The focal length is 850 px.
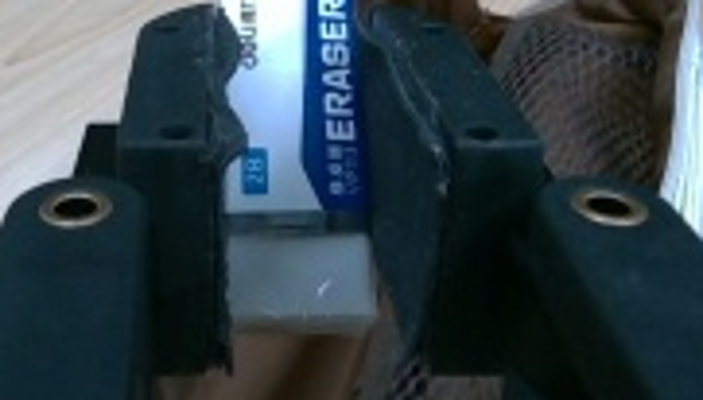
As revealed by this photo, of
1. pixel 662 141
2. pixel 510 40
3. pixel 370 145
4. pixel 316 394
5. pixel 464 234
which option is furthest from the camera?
pixel 510 40

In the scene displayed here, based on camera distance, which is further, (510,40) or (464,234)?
(510,40)

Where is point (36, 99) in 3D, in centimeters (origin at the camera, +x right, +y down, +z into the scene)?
(-10.5, -3.3, 26.9)

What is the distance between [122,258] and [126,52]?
0.773 ft

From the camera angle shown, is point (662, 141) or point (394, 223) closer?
point (394, 223)

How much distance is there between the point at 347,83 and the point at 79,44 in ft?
0.666

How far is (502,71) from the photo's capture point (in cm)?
23.2

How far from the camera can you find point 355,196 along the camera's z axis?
0.343 ft

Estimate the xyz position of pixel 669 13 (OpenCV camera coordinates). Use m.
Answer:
(0.078, -0.046, 0.216)

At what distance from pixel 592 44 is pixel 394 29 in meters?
0.133

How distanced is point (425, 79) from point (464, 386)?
0.326 feet

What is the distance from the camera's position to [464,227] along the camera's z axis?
84 mm

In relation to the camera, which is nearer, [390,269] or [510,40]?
[390,269]

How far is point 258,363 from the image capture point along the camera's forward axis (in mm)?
217

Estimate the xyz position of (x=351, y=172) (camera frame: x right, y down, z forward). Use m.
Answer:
(0.000, -0.003, 0.105)

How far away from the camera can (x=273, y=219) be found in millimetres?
104

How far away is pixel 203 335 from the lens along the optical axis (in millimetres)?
87

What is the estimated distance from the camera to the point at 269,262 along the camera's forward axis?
0.337ft

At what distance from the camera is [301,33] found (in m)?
0.116

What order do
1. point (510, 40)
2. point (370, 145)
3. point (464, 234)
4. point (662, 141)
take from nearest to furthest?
point (464, 234) → point (370, 145) → point (662, 141) → point (510, 40)

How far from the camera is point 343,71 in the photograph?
0.113 m
